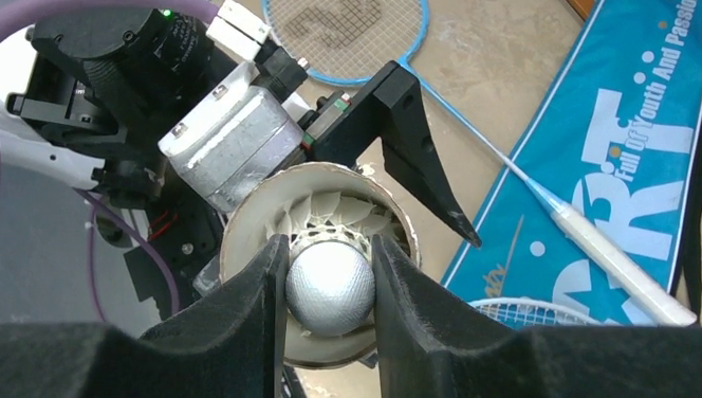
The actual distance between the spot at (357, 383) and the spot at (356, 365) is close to 19 millimetres.
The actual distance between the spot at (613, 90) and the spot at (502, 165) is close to 144 millimetres.
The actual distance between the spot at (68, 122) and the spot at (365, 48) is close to 410 millimetres.
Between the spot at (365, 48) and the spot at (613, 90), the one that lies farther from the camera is the spot at (365, 48).
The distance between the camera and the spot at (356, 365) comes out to 511 millimetres.
